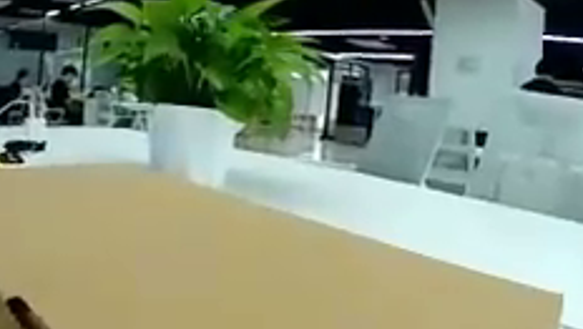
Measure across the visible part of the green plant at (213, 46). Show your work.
Real span: about 33.8 cm
Edge pixels: (117, 22), (312, 72)
Span in pixels = sqrt((312 - 117)^2 + (72 - 22)^2) = 201 px
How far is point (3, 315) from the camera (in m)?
0.120
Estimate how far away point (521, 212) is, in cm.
90.1
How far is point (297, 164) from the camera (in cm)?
132.8
